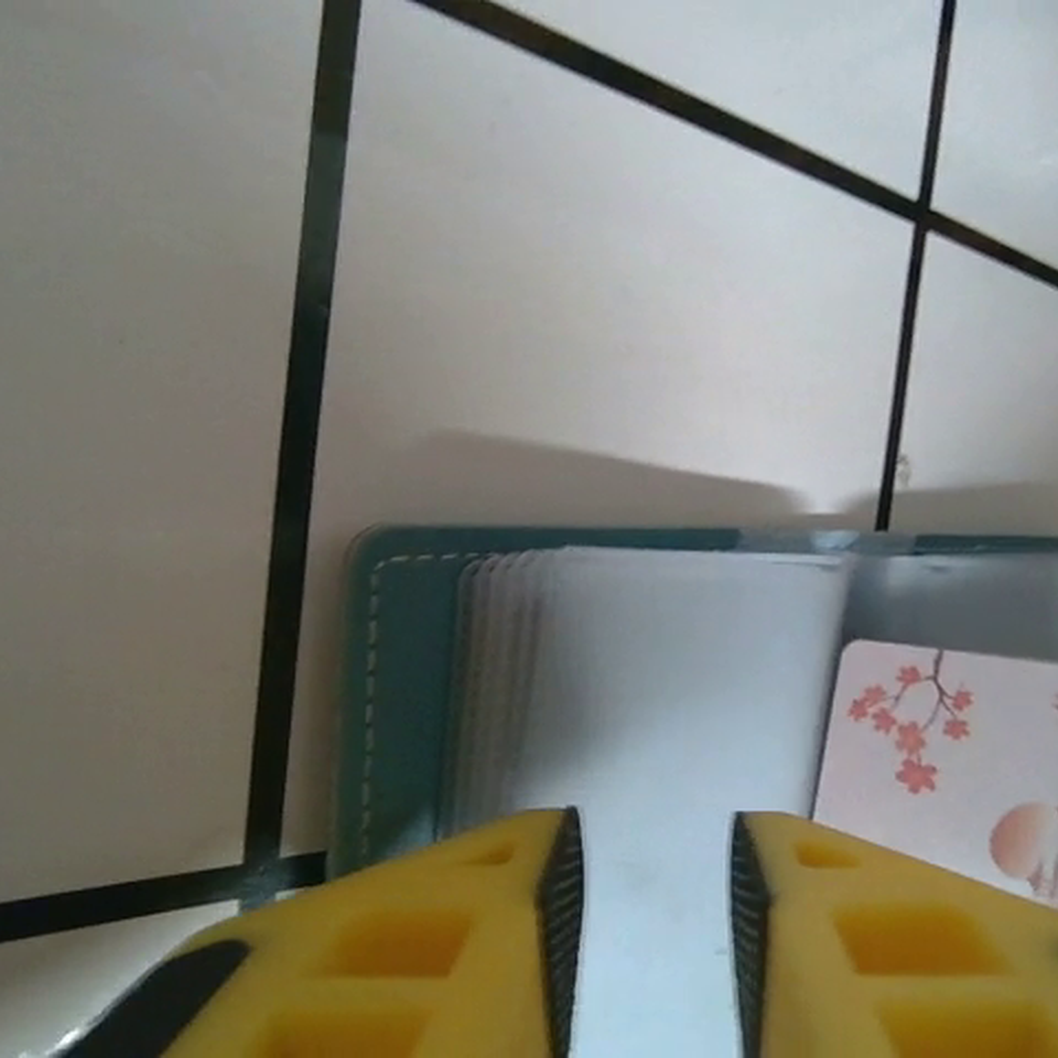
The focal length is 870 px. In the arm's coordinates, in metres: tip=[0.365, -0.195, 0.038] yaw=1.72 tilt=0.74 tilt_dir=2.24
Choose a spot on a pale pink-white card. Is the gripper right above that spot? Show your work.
Pale pink-white card: pixel (997, 770)
Where the gripper would land: (586, 809)
Offset right in the picture ≈ 0.057 m
Offset up in the picture ≈ -0.004 m
Picture right, in the arm's axes = (cos(yaw), sin(yaw)) = (cos(1.72), sin(1.72)) = (-0.149, 0.989)
Picture up, in the arm's axes = (-sin(yaw), cos(yaw)) = (-0.989, -0.149)
Move = offset right × picture right + offset up × picture up = 0.057 × (-0.149, 0.989) + (-0.004) × (-0.989, -0.149) = (-0.005, 0.057) m
Goal = tip + move = (0.365, -0.195) + (-0.005, 0.057) = (0.360, -0.138) m
Length of the move = √((-0.005)² + 0.057²) = 0.057 m
Lined up (within 0.02 m)? 0.057 ≥ 0.02, so no
